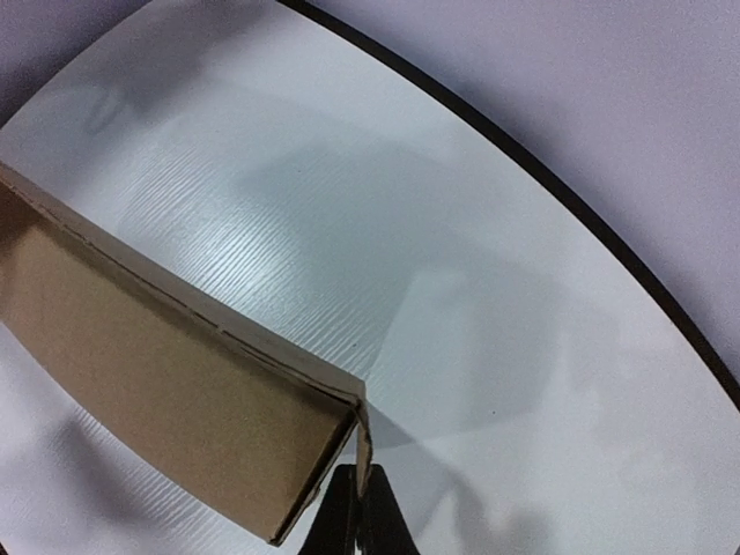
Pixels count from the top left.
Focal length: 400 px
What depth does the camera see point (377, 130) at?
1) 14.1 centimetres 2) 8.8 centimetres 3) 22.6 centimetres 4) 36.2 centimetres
4
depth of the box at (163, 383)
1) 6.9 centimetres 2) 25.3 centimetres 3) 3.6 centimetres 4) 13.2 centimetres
4
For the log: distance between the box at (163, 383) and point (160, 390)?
0.3 centimetres
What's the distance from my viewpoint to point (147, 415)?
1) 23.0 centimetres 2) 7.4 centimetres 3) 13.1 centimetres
3
